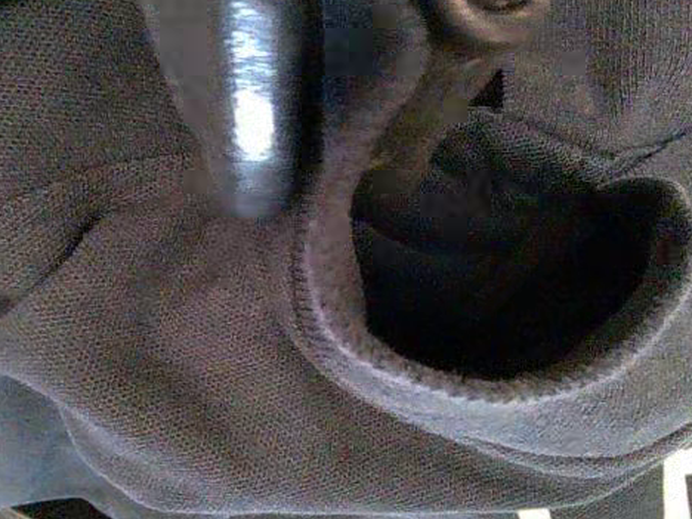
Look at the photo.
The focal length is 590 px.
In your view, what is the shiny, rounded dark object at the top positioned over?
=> The dark textured fabric
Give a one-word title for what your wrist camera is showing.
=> Fabric
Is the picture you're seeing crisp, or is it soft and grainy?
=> It is soft and grainy, with smeared fine detail.
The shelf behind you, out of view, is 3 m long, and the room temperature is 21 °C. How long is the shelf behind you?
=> 3 m
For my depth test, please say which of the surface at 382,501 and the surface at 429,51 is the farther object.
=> The surface at 382,501.
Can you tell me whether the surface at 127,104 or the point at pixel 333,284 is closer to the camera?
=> The point at pixel 333,284.
